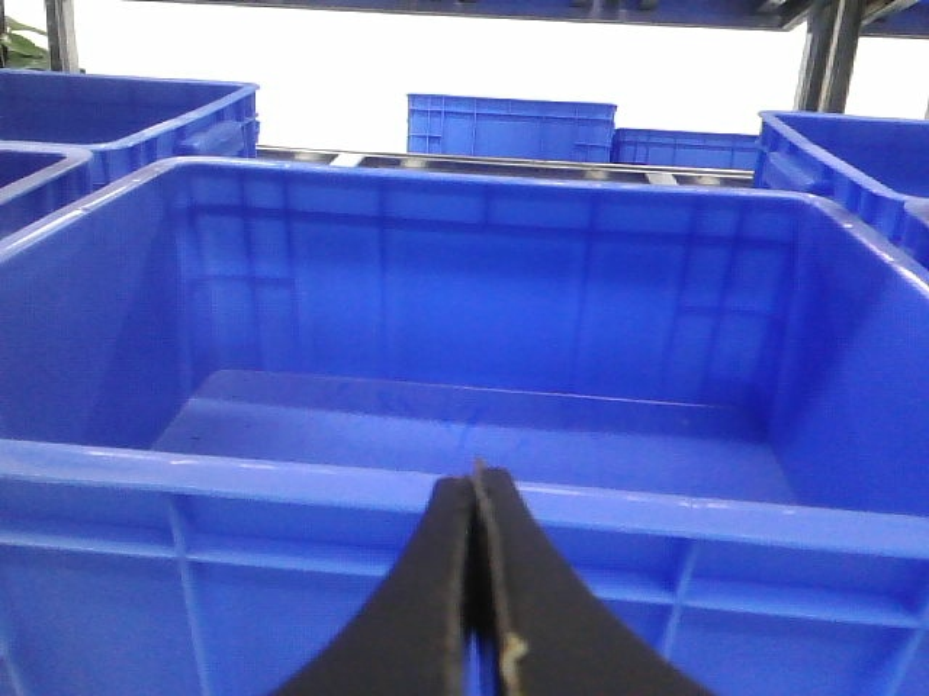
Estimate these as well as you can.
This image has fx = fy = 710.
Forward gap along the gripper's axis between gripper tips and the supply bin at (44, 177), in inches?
13.0 inches.
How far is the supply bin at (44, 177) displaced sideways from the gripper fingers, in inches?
9.9 inches left to line up with the supply bin at (44, 177).
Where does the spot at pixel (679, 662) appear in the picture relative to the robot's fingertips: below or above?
In the picture, the spot at pixel (679, 662) is below the robot's fingertips.
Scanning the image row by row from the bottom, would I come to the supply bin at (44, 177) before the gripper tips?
No.
